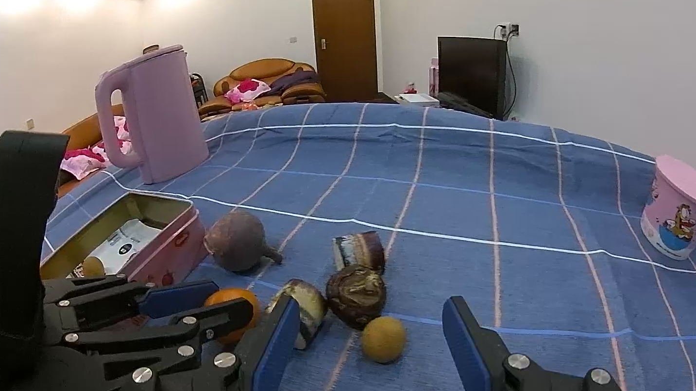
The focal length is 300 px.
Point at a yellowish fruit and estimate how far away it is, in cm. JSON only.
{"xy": [229, 293], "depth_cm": 16.9}
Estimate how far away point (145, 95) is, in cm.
33.1
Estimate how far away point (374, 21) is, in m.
3.610
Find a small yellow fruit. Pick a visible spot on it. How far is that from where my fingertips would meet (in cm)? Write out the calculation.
Where the fingertips would meet: pixel (371, 306), depth ≈ 12.9 cm
Small yellow fruit: pixel (383, 342), depth ≈ 15.2 cm
Forward = object depth - fingertip depth = 15.2 - 12.9 = 2.3 cm
Right of the fingertips ≈ 0.7 cm
Down from the fingertips ≈ 2.7 cm
Distance = √(forward² + right² + down²) = √(2.3² + 0.7² + 2.7²) = 3.6 cm
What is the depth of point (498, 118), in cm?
143.9
